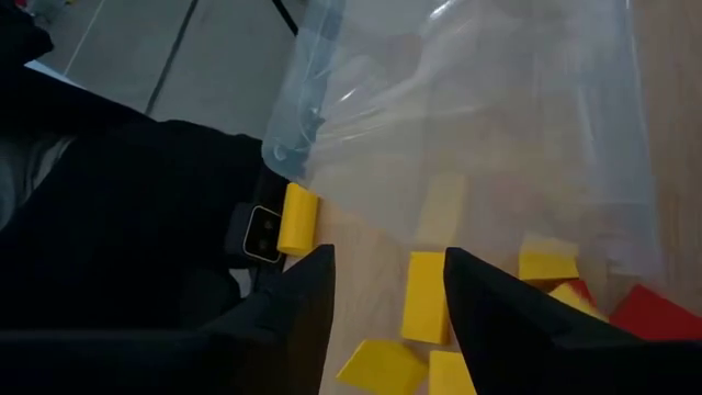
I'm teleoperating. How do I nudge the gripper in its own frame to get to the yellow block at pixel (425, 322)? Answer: The gripper should go 3.7 centimetres to the right, 10.4 centimetres down and 9.7 centimetres forward.
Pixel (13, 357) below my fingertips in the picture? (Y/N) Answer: Y.
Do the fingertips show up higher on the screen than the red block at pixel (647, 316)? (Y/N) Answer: Y.
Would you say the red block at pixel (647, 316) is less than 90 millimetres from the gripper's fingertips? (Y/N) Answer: N
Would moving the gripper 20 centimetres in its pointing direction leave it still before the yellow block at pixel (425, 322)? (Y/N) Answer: N
